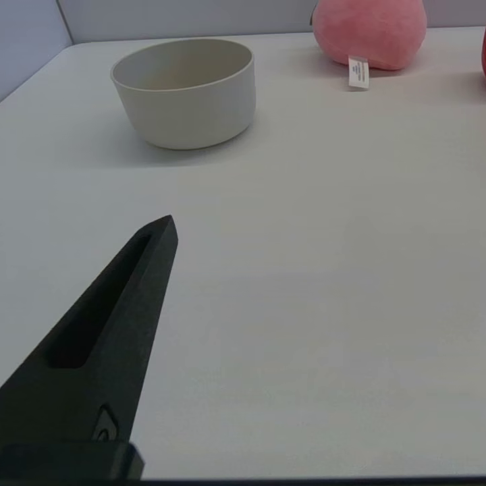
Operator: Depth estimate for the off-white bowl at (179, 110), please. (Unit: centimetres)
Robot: 31.1
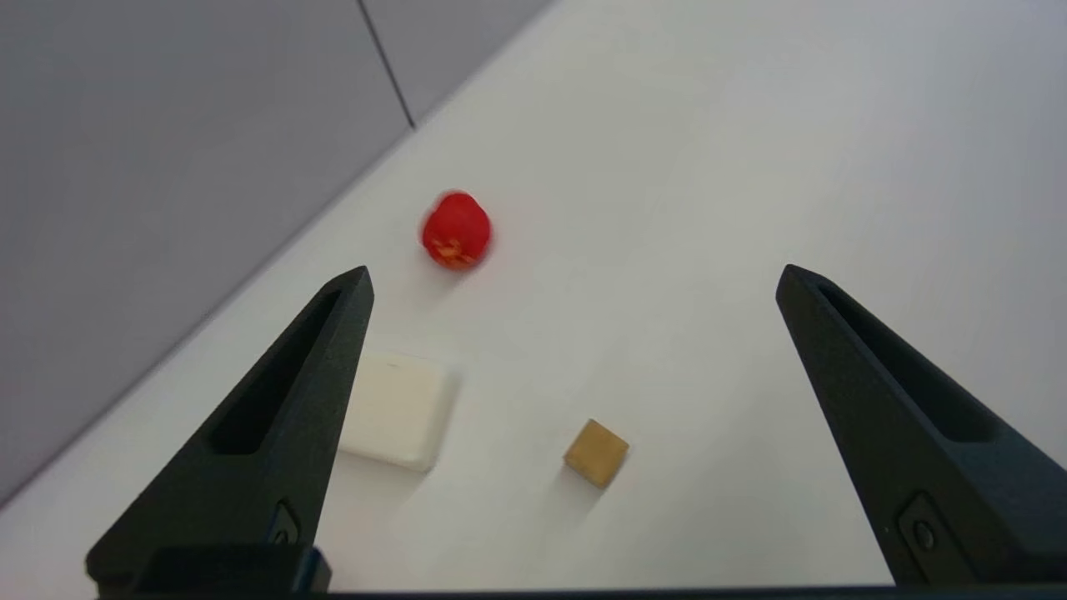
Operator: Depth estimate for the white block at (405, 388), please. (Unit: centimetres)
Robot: 32.2
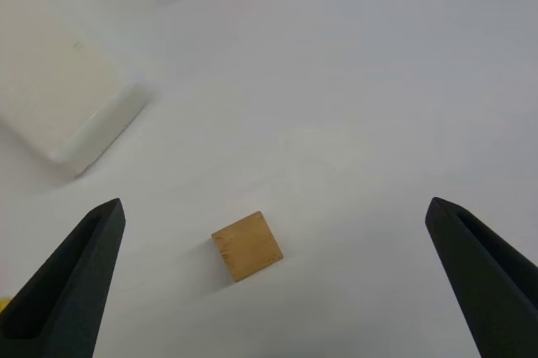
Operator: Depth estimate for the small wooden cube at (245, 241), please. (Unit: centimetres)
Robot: 19.9
